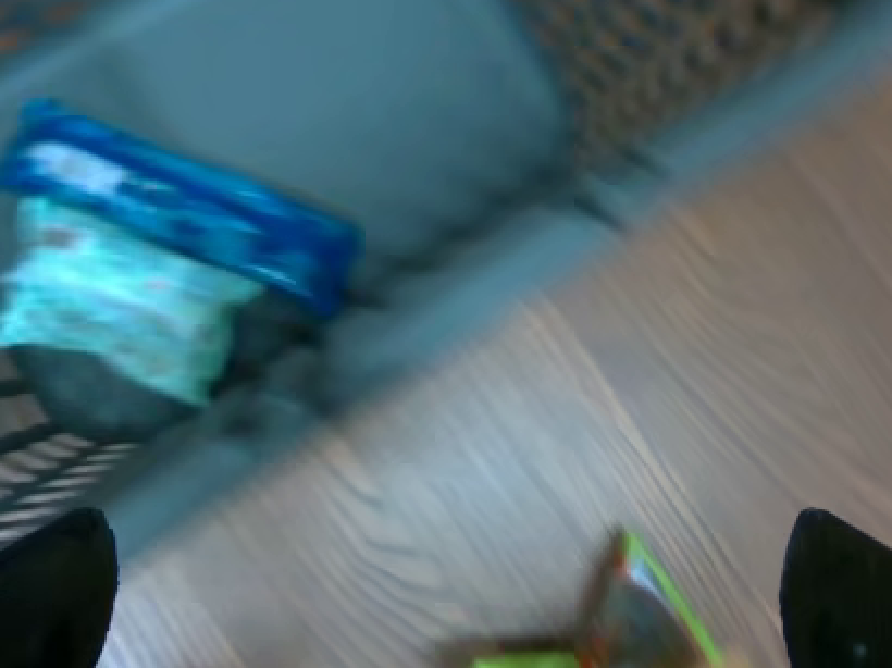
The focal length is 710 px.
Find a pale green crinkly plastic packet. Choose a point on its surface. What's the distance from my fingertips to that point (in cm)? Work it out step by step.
Where the fingertips would meet: at (430, 550), depth: about 9.5 cm
Pale green crinkly plastic packet: at (114, 299), depth: about 39.6 cm
Forward = object depth - fingertip depth = 39.6 - 9.5 = 30.1 cm
Right of the fingertips: about -18.1 cm
Down from the fingertips: about -3.5 cm
Straight-line distance = sqrt(forward^2 + right^2 + down^2) = sqrt(30.1^2 + (-18.1)^2 + (-3.5)^2) = 35.3 cm
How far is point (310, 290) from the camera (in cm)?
41.0
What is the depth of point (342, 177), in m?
0.435
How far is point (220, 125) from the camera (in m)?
0.433
